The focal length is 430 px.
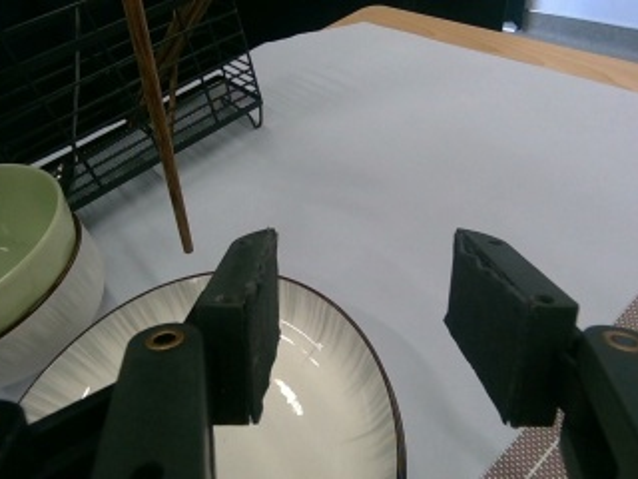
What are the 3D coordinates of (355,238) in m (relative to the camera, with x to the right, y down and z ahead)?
(0.025, -0.001, 0.290)

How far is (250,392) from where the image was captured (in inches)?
3.00

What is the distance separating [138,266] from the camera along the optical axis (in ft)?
1.029

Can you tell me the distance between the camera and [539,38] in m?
1.741

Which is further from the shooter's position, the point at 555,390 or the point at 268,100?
the point at 268,100

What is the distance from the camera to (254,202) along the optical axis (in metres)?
0.337

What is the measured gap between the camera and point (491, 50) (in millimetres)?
461

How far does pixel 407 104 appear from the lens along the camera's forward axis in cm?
38.7

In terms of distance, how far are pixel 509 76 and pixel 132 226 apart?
0.351 m

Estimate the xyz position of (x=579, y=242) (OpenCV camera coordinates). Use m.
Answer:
(0.155, 0.002, 0.253)

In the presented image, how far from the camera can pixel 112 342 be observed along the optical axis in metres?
0.232

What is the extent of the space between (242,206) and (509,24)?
6.376 ft

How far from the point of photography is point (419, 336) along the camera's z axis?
0.233m

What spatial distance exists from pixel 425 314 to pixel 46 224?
235 millimetres

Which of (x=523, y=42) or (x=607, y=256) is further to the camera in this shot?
(x=523, y=42)

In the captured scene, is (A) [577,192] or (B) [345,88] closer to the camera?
(A) [577,192]

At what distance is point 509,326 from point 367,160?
0.926ft

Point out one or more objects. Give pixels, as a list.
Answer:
- chopstick (160, 128)
